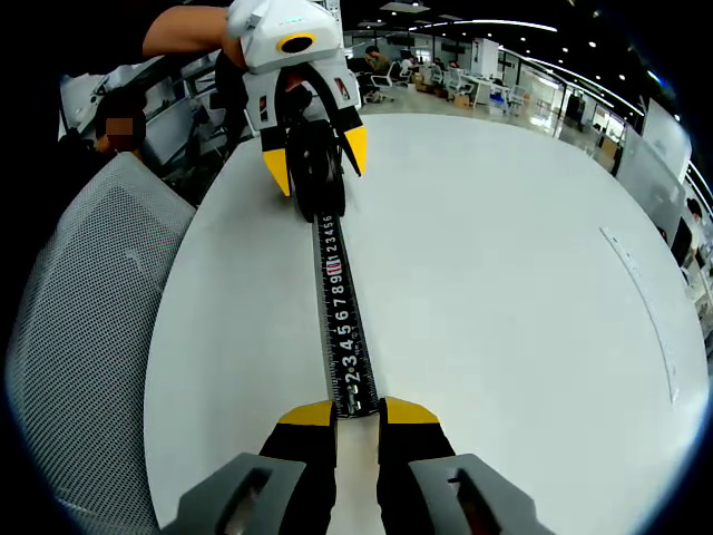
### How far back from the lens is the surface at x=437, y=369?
Looks like 0.132 meters.

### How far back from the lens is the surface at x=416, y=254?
Looks like 0.182 meters.

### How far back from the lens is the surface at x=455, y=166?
Looks like 0.259 meters.

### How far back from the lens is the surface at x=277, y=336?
Looks like 0.152 meters.

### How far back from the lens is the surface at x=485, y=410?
Looks like 0.113 meters.

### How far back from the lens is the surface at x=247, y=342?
Looks like 0.150 meters.

